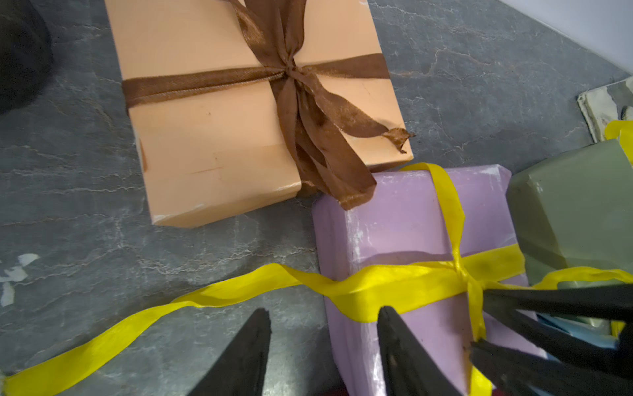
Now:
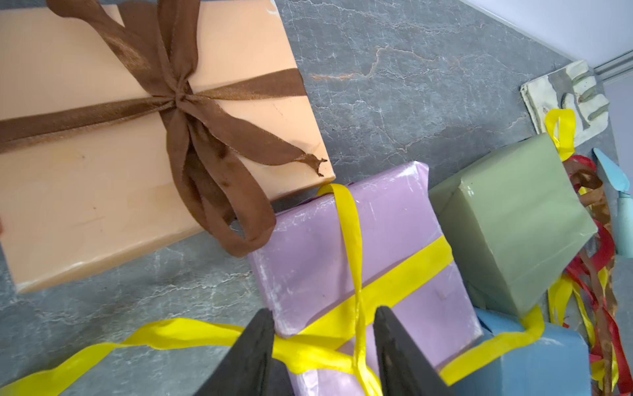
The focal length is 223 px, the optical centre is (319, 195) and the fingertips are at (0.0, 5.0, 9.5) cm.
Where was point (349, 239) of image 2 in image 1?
[449, 213]
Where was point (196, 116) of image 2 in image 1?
[306, 85]
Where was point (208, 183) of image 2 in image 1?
[309, 146]
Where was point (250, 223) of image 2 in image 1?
[348, 184]
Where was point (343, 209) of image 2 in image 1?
[439, 183]
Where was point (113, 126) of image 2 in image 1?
[233, 89]
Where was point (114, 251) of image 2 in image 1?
[229, 199]
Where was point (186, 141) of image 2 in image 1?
[295, 106]
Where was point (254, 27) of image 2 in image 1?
[347, 15]
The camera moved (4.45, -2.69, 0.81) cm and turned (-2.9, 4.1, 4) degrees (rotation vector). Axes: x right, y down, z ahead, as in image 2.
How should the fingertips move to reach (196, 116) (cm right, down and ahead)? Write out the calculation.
Same point in image 1: (306, 85)
Lens distortion: small
With the camera's turn undone = (306, 85) rotated by (2.9, -4.1, -4) degrees = (281, 71)
Disparity in x = 281 - 196 = 85 px
Pixels from centre = 281 - 319 = -38 px
Depth = (focal length × move right - pixels from centre × move ahead) / disparity = (223 × 4.45 - (-38) × 0.81) / 85 = (992.35 - (-30.78)) / 85 = 1023.13 / 85 = 12.0 cm
Right of the camera ≈ -6.6 cm
Down from the camera ≈ -3.9 cm
From the fingertips = (right, down, depth) - fingertips = (-6.6, -3.9, 12.0) - (0.0, 5.0, 9.5) = (-6.6, -8.9, 2.5) cm
Is that point where the fingertips would close? no
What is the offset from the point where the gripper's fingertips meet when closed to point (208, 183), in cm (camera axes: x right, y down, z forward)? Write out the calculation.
Same point in image 1: (309, 146)
Lens distortion: small
With the camera's turn undone = (309, 146) rotated by (2.9, -4.1, -4) degrees = (289, 135)
Disparity in x = 289 - 208 = 81 px
Pixels from centre = 289 - 319 = -30 px
Depth = (focal length × move right - pixels from centre × move ahead) / disparity = (223 × 4.45 - (-30) × 0.81) / 81 = (992.35 - (-24.3)) / 81 = 1016.65 / 81 = 12.6 cm
Right of the camera = (x - centre x) × depth / focal length = (208 - 319) × 12.6 / 223 = -6.3 cm
Down from the camera = (y - centre y) × depth / focal length = (183 - 195) × 12.6 / 223 = -0.7 cm
From the fingertips = (right, down, depth) - fingertips = (-6.3, -0.7, 12.6) - (0.0, 5.0, 9.5) = (-6.3, -5.7, 3.1) cm
Is that point where the fingertips would close? no
